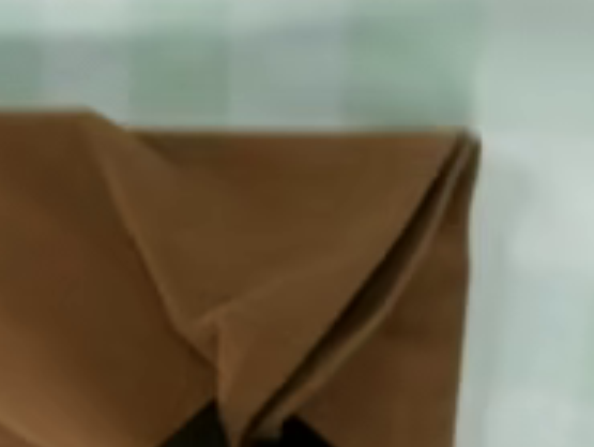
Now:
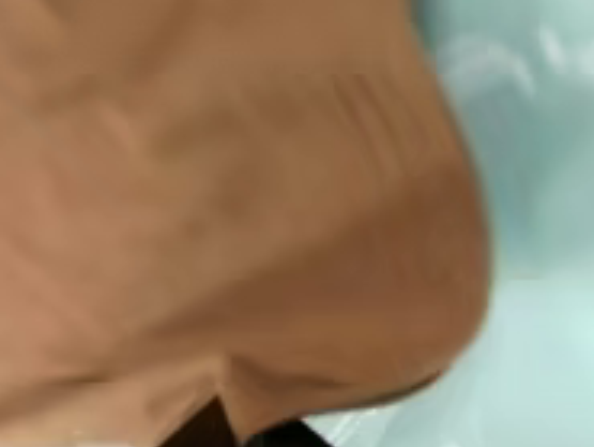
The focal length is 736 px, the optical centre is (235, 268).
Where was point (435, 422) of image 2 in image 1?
out of view
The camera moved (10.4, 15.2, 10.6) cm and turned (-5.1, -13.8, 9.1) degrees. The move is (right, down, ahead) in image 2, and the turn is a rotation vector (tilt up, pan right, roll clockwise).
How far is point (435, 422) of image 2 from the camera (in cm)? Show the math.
Same point in image 1: out of view, so can't triangulate
Depth ≈ 19.7 cm
